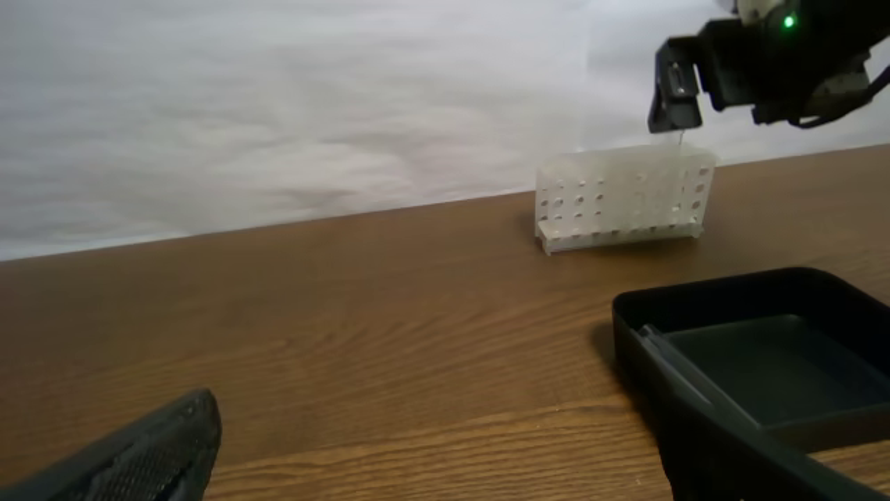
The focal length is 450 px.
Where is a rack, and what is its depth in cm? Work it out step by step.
Pixel: (627, 202)
Edge pixels: (534, 203), (710, 183)
Span in pixels = sqrt((710 - 534)^2 + (203 - 183)^2) = 177 px
True span: about 18.6 cm
Depth = focal length * true span / span in pixels = 450 * 18.6 / 177 = 47.3 cm
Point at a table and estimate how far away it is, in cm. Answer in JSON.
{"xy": [612, 272], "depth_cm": 45.8}
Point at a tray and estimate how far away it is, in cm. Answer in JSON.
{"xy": [758, 354], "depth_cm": 34.2}
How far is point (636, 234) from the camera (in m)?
0.495
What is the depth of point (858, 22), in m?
0.254
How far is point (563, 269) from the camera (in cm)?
47.1
